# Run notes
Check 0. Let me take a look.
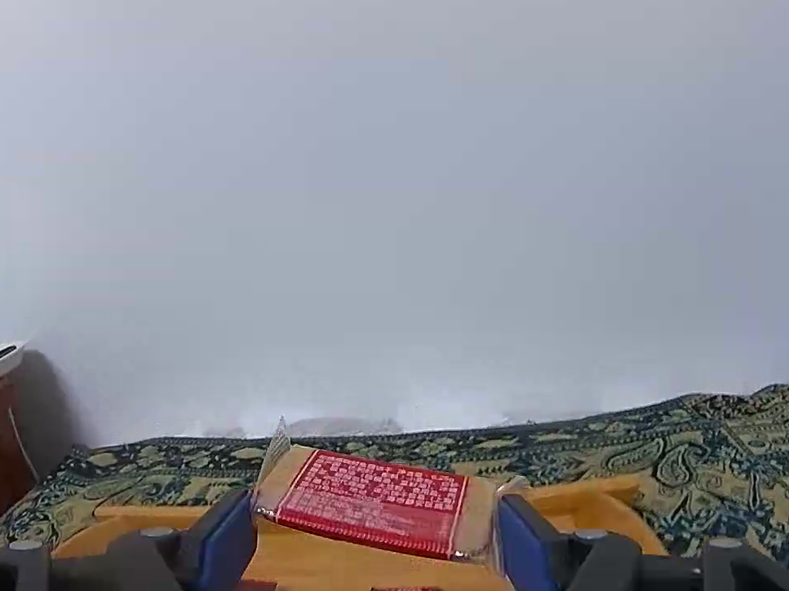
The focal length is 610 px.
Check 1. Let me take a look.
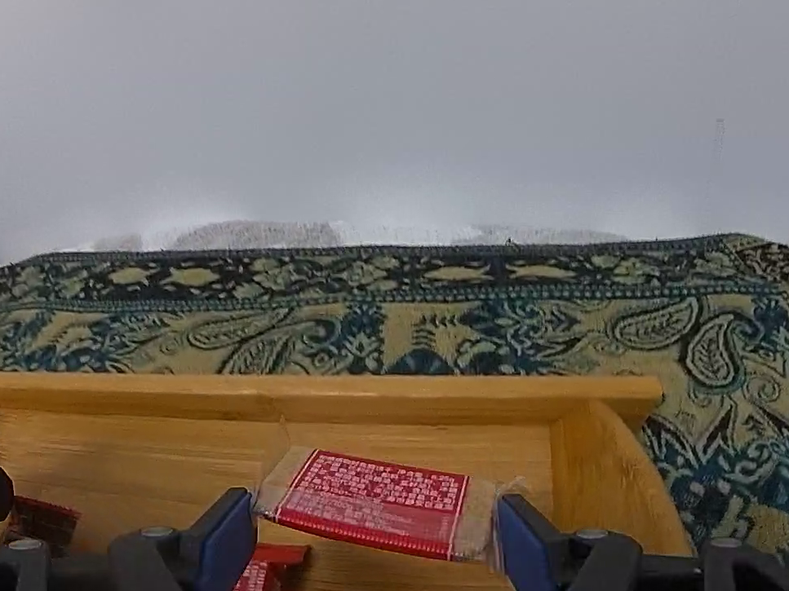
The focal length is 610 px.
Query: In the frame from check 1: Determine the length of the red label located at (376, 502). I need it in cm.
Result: About 4.4 cm, I think.
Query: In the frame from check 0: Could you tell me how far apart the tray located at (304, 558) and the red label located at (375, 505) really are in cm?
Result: I'd say 24.0 cm.
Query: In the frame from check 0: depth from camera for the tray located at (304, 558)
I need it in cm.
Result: It's roughly 36.4 cm from the lens.
